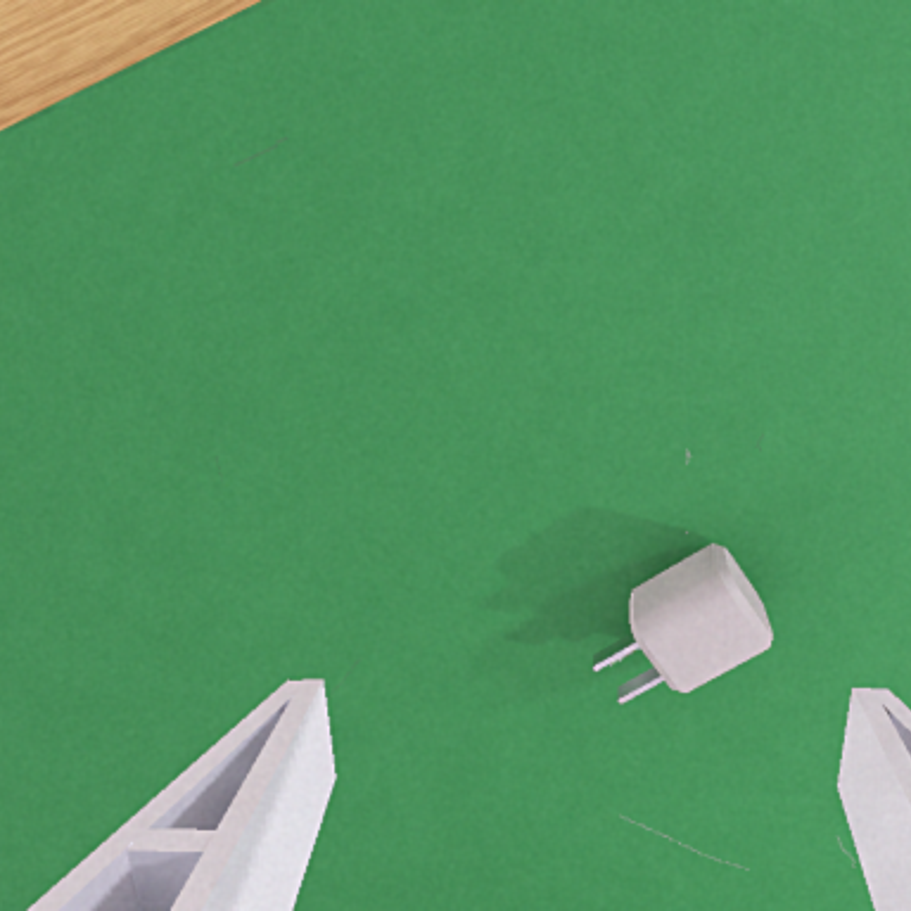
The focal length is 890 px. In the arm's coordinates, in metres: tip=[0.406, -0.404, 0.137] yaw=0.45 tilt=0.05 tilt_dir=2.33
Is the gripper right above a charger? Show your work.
Charger: at (691, 625)
Going straight down, the gripper lands at: (599, 400)
Error right in the image ≈ 0.025 m
Error up in the image ≈ -0.053 m
Image right, in the arm's axes = (cos(yaw), sin(yaw)) = (cos(0.45), sin(0.45)) = (0.900, 0.435)
Image up, in the arm's axes = (-sin(yaw), cos(yaw)) = (-0.435, 0.900)
Move = error right * image right + error up * image up = 0.025 * (0.900, 0.435) + (-0.053) * (-0.435, 0.900) = (0.046, -0.037) m
Target = tip + move = (0.406, -0.404) + (0.046, -0.037) = (0.452, -0.441) m
Distance to move = sqrt(0.046^2 + (-0.037)^2) = 0.059 m
Lined up (within 0.02 m)? 0.059 >= 0.02, so no
